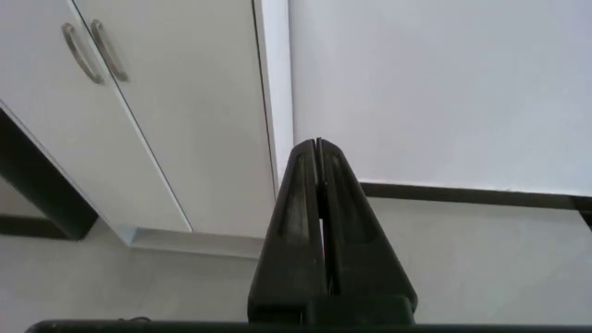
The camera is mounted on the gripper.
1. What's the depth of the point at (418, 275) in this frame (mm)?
approximately 825 mm
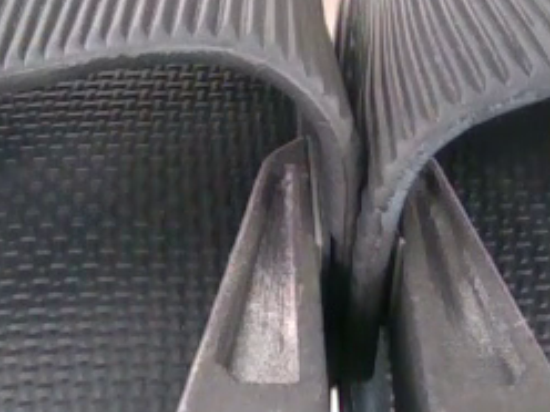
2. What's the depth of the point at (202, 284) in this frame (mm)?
approximately 117 mm
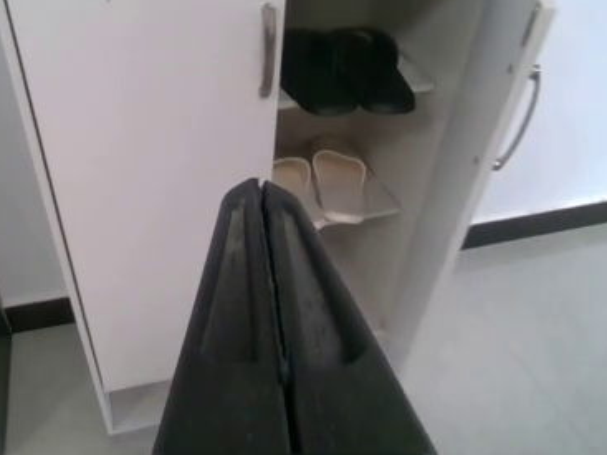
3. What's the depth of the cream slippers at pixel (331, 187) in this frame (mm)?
approximately 821 mm
